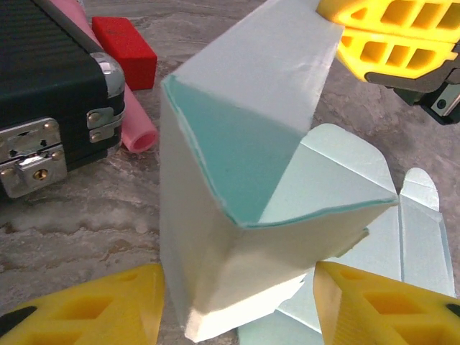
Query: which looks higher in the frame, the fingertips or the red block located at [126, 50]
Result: The red block located at [126, 50].
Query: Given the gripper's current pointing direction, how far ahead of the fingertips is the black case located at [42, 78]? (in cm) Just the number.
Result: 4.9
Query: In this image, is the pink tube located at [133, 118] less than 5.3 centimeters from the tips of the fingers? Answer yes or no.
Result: No.
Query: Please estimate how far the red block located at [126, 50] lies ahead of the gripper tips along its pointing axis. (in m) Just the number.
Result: 0.156
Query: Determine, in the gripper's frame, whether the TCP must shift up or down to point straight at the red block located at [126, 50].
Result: up
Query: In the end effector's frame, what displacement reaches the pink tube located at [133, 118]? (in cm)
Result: 6.5 left; 2.7 up; 10.3 forward
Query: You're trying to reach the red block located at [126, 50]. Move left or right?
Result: left
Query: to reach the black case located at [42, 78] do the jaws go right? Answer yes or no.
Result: No.
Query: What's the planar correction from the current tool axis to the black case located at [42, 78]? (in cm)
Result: 8.0 left; 5.7 up
